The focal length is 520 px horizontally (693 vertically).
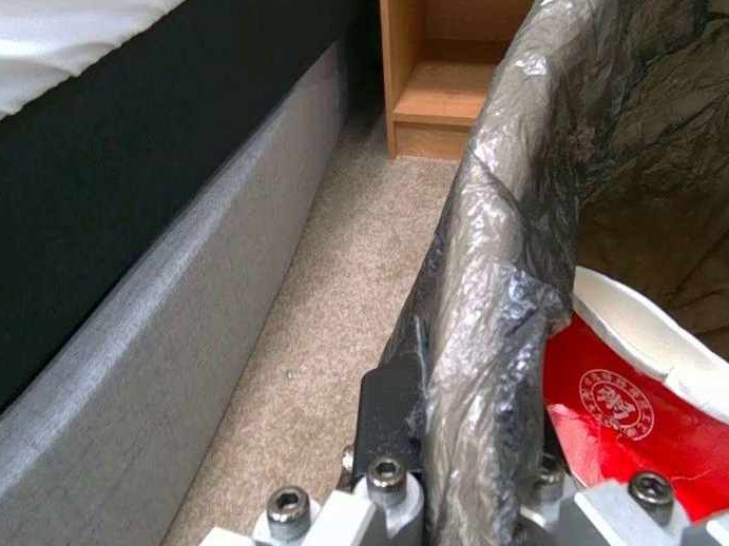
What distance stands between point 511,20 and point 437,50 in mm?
168

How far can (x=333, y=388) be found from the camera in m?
0.62

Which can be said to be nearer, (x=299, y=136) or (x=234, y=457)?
(x=234, y=457)

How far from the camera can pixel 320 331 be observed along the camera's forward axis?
0.68 metres

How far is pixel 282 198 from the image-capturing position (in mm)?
714

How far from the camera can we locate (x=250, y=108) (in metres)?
0.61

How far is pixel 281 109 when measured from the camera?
0.69m

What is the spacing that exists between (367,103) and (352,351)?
0.53 metres

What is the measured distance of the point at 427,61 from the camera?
1.05 m

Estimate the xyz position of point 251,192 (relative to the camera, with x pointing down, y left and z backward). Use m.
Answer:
(-0.070, 0.131, -0.619)

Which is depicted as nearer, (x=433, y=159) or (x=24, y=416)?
(x=24, y=416)

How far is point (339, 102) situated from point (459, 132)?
21.9 centimetres

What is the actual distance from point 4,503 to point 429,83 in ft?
2.85

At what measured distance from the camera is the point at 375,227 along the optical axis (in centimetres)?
81.7

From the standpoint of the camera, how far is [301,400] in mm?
614

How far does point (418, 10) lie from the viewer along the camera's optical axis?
105.9cm

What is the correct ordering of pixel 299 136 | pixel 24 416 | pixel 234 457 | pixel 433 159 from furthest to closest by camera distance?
pixel 433 159, pixel 299 136, pixel 234 457, pixel 24 416

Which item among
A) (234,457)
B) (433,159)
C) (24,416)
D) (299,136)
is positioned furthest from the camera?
(433,159)

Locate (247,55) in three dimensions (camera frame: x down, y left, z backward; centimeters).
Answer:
(-18.1, 12.9, -59.2)

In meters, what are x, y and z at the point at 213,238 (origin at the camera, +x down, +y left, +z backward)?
(-0.026, 0.154, -0.545)

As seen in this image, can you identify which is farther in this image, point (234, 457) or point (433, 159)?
point (433, 159)

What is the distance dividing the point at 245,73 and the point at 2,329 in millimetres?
374

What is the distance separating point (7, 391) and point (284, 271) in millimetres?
477
